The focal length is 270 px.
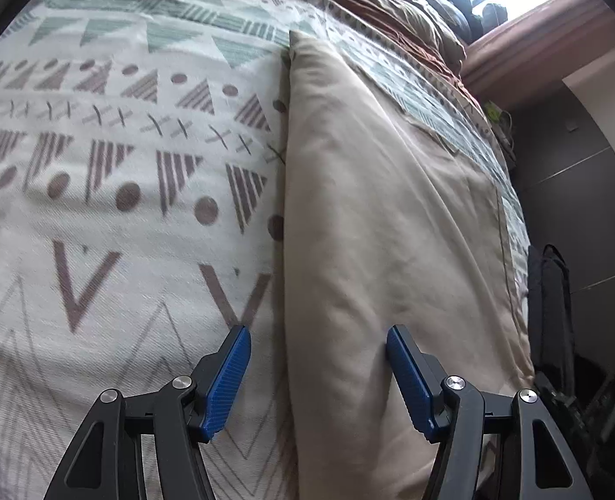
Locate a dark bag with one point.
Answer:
(550, 318)

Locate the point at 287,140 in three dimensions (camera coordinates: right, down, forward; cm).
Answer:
(-1.6, -8.2, 18.8)

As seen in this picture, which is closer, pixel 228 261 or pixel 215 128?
pixel 228 261

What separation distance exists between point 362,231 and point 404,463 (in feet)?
0.426

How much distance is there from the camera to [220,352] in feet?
0.305

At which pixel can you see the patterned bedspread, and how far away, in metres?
(110, 174), 0.106 metres

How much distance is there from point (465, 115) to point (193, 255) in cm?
79.1

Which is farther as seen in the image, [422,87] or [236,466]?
[422,87]

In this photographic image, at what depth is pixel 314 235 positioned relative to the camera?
0.132m

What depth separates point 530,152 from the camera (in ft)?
3.889

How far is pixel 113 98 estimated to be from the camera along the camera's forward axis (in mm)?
120

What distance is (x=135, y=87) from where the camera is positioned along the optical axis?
0.431 ft

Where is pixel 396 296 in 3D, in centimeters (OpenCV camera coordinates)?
(4.8, 2.5, 13.8)

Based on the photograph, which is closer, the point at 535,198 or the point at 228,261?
the point at 228,261

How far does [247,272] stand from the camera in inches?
5.15

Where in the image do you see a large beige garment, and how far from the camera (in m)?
(384, 227), 0.150 m

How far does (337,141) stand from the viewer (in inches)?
6.22

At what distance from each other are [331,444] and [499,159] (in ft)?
3.116

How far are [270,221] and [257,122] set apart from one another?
0.284ft

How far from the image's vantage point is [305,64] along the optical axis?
20.3 centimetres
